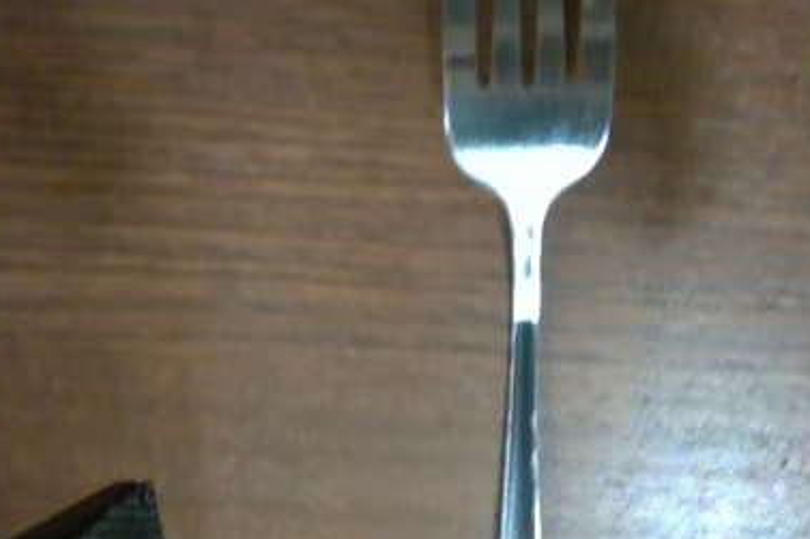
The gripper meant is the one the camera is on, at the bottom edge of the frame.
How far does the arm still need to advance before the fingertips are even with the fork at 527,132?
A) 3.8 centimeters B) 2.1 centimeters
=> A
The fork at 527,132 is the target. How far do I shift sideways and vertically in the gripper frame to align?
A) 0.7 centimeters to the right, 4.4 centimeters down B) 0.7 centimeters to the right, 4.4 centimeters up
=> B
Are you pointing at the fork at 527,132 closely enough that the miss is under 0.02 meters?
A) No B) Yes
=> A
